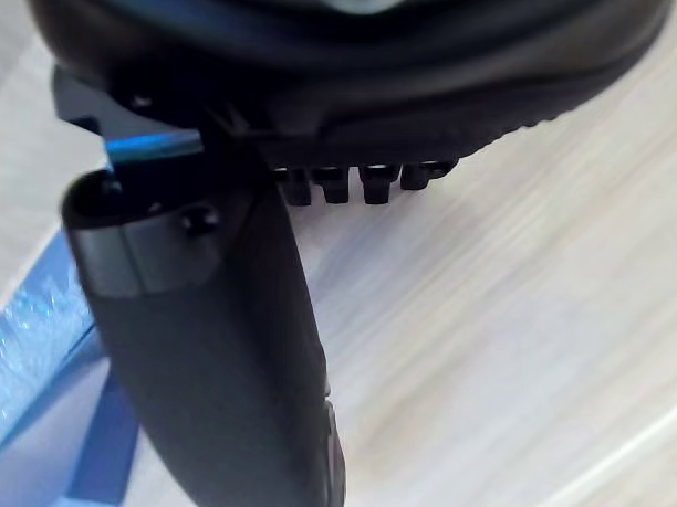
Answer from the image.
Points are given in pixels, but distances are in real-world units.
how far away is the spot at pixel (327,402) from the spot at pixel (31,284)
Reply in plain English.
About 114 millimeters, straight-line.

how far away is the spot at pixel (414,309) from the spot at pixel (334,232)
Reply in plain English.
About 56 millimeters, straight-line.

how far away is the spot at pixel (504,158) from the spot at pixel (675,453)
Reply in plain English.
About 122 millimeters, straight-line.

Which sits closer to the camera, the spot at pixel (504,158) or the spot at pixel (270,169), in this frame? Reply in plain English.
The spot at pixel (270,169) is closer.

How much distance separates the camera from the spot at pixel (327,402)? Reply in plain English.
It's about 82 millimeters away.

Work out how far the spot at pixel (675,453) is from the camera's viewpoint. Reply in plain English.
Around 90 millimeters.

Pick the farther one: the spot at pixel (334,232) or the spot at pixel (31,284). Reply in plain English.
The more distant is the spot at pixel (334,232).

